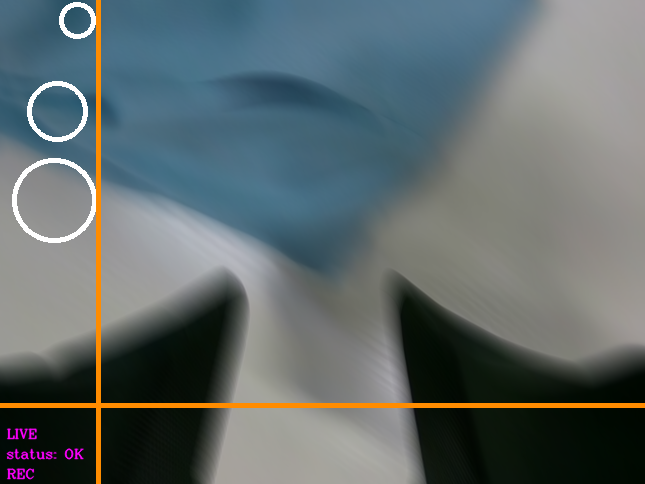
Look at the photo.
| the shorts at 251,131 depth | 140 millimeters |
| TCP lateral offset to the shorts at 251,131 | 23 millimeters to the left |
